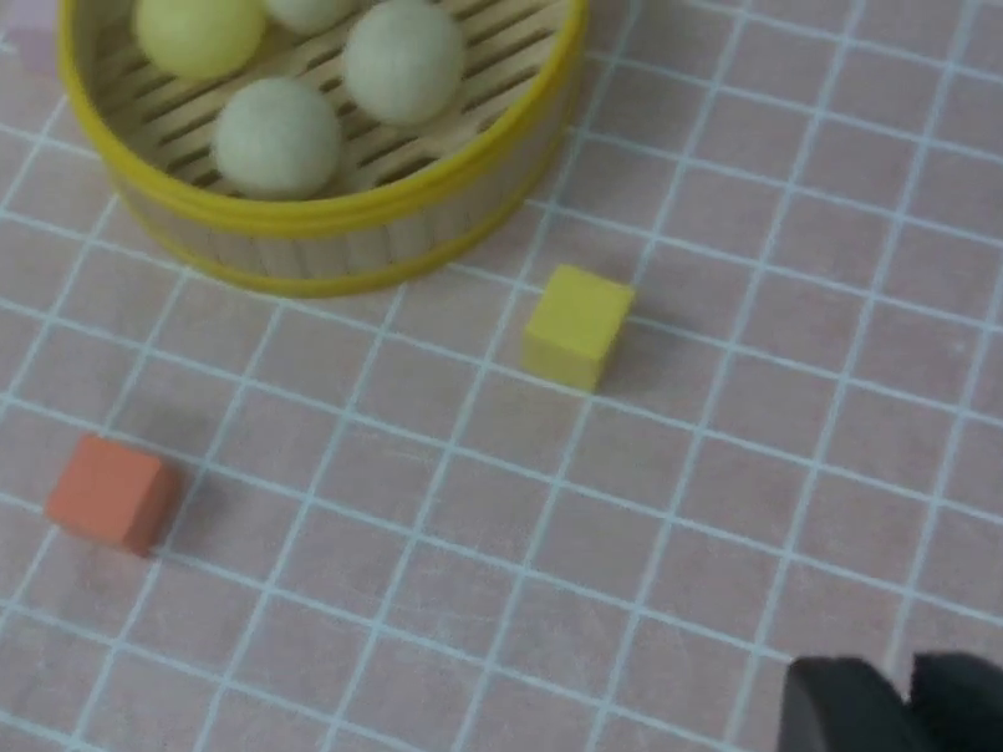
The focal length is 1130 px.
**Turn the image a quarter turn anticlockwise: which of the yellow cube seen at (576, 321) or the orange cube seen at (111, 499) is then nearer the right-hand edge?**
the orange cube

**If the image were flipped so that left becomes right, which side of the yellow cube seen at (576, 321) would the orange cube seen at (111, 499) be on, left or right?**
right

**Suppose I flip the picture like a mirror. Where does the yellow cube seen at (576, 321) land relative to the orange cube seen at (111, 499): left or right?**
left

